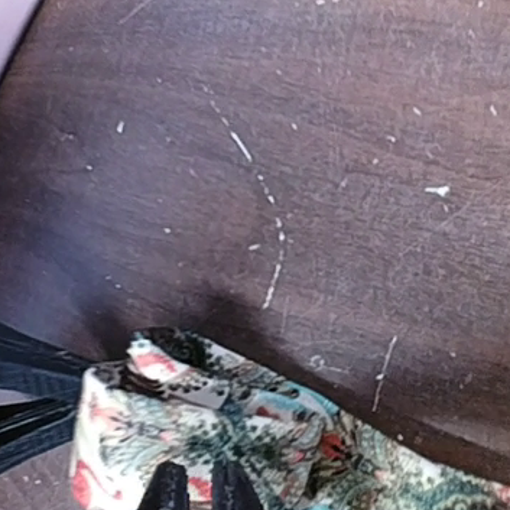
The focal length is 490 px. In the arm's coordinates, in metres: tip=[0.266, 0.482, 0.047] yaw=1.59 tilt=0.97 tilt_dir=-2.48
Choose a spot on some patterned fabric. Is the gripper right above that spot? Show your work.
Patterned fabric: at (351, 500)
Spot straight below the gripper: (203, 482)
Error right in the image ≈ 0.021 m
Error up in the image ≈ -0.010 m
Image right, in the arm's axes = (cos(yaw), sin(yaw)) = (cos(1.59), sin(1.59)) = (-0.019, 1.000)
Image up, in the arm's axes = (-sin(yaw), cos(yaw)) = (-1.000, -0.019)
Move = error right · image right + error up · image up = 0.021 · (-0.019, 1.000) + (-0.010) · (-1.000, -0.019) = (0.010, 0.021) m
New position = tip + move = (0.266, 0.482) + (0.010, 0.021) = (0.276, 0.503) m
Length of the move = √(0.010² + 0.021²) = 0.023 m
Lined up (within 0.02 m)? 0.023 ≥ 0.02, so no
